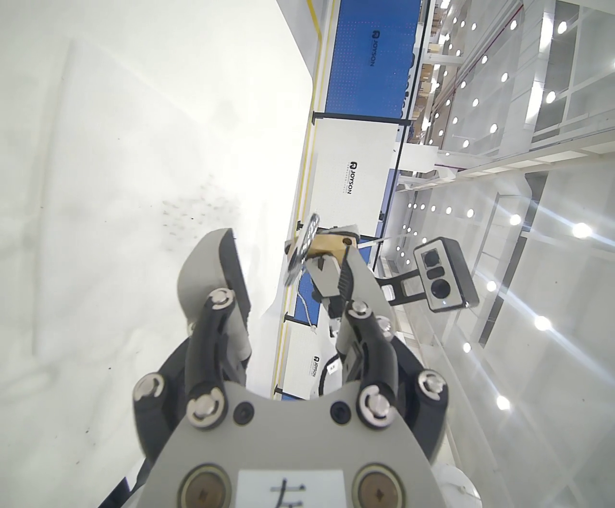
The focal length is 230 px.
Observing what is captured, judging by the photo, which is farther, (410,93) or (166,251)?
(410,93)

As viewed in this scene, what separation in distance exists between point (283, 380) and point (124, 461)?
180.69 inches

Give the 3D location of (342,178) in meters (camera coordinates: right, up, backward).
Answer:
(0.540, 0.952, -2.900)

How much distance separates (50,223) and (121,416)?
212 mm

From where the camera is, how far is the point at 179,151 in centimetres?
21.4

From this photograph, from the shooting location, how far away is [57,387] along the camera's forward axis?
0.156 m

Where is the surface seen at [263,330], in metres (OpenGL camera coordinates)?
(-0.462, -0.979, -2.930)

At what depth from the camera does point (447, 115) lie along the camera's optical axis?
24.357 feet

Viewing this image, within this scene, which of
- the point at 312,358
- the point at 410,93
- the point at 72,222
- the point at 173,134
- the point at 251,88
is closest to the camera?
the point at 72,222

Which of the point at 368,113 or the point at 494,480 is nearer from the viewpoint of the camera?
the point at 368,113

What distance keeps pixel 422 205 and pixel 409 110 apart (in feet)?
18.051

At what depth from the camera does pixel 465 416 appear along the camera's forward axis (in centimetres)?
570.8

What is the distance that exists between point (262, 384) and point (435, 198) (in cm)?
696.9

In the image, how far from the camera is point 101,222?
162 mm

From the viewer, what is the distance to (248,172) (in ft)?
1.130

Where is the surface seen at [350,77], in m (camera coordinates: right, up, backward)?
(0.580, 2.013, -2.548)

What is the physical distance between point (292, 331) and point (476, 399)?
550.4cm

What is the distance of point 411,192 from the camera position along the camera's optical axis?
24.509ft

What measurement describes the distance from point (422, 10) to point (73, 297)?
11.721 ft

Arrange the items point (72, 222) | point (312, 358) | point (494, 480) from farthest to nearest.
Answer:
point (494, 480) → point (312, 358) → point (72, 222)

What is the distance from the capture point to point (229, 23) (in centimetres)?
22.9

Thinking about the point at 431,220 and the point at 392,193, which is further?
the point at 431,220

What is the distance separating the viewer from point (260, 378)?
3224 mm
